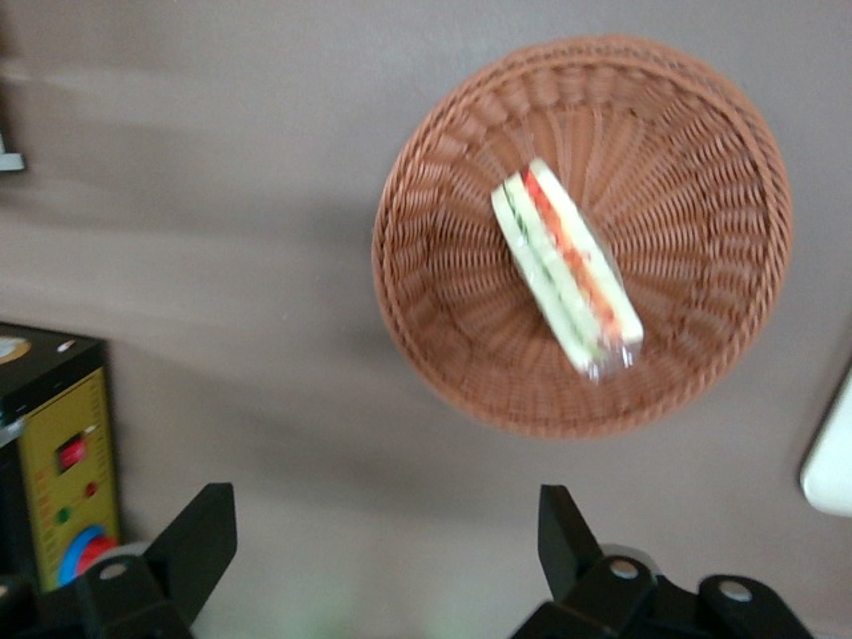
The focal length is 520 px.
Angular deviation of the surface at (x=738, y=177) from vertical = 25 deg
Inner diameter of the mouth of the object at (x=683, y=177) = 275mm
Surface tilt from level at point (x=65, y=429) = 90 deg
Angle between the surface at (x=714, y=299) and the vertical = 33 deg
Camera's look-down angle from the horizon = 70 deg
